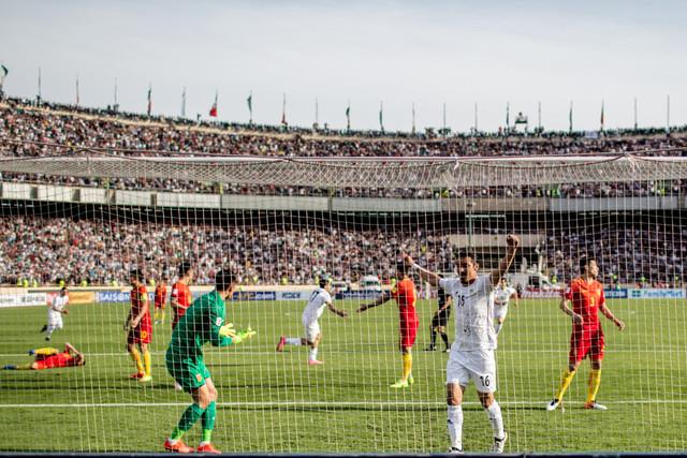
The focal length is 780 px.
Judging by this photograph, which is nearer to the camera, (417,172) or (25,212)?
(417,172)

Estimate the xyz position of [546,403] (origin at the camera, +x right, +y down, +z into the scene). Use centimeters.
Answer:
(311, 268, 1188)

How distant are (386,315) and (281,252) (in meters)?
5.35

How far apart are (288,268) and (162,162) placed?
29742 millimetres

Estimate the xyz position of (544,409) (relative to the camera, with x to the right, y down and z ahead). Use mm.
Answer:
(2968, 2659, 11445)

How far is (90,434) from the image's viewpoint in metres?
9.73

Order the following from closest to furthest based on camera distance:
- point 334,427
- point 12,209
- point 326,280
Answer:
point 334,427 < point 326,280 < point 12,209

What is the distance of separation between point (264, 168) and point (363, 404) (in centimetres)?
400

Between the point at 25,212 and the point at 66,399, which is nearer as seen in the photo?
the point at 66,399

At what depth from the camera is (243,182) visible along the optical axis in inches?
489

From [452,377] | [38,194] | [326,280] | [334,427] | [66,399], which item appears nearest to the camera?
[452,377]

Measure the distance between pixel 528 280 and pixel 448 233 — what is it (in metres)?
6.84

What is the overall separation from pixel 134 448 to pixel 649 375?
1047 cm

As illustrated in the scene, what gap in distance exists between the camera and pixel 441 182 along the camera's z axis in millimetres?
11594

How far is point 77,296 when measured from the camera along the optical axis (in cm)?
4238

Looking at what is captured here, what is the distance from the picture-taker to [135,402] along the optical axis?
12.3m

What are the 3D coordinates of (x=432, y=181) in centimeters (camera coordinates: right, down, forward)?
(132, -71, 1160)

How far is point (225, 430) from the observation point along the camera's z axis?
10.1 m

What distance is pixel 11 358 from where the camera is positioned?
19016 mm

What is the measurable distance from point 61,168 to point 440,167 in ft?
18.2

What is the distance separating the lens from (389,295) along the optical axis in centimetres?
1523

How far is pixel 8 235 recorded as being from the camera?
130 feet

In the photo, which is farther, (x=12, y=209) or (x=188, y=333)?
(x=12, y=209)
